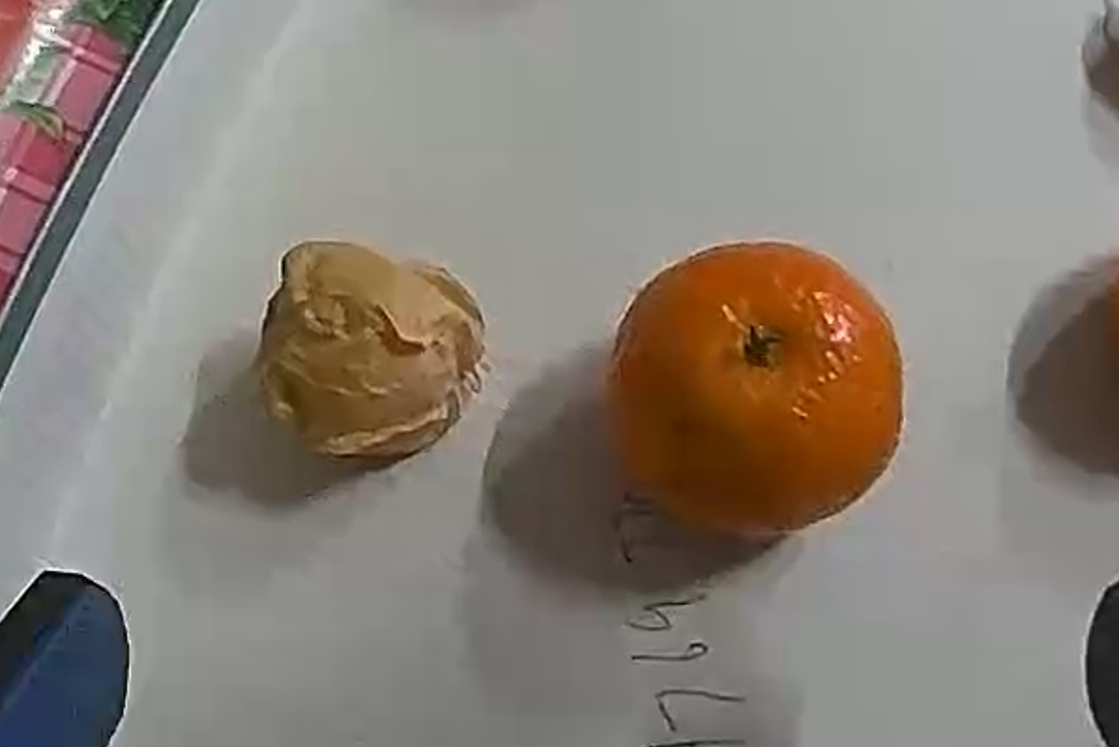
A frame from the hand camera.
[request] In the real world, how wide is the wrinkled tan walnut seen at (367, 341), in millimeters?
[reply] 30 mm wide.
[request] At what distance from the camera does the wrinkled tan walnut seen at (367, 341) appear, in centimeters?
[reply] Depth: 14.2 cm.
